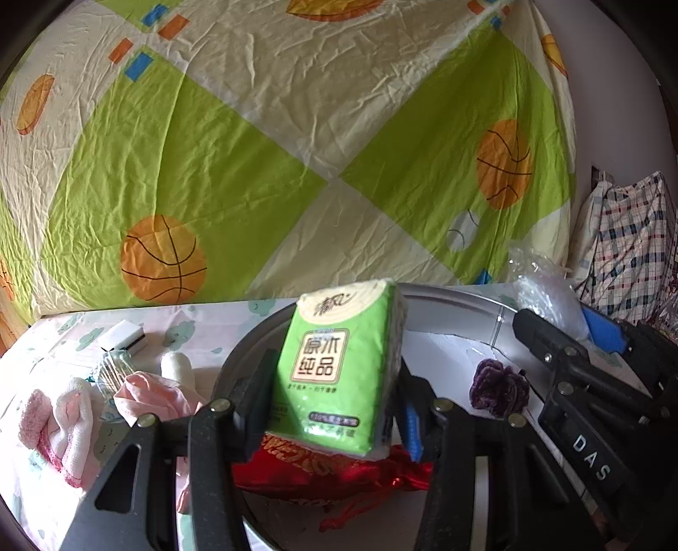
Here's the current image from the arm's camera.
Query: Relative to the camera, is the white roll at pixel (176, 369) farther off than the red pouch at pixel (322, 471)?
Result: Yes.
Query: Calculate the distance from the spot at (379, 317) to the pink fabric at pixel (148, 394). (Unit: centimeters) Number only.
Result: 17.7
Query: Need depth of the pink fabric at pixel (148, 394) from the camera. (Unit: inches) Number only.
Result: 5.8
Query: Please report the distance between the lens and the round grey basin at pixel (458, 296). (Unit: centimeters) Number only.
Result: 25.3
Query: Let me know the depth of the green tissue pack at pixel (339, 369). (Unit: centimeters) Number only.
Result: 8.6
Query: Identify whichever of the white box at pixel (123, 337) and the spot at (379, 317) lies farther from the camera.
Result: white box at pixel (123, 337)
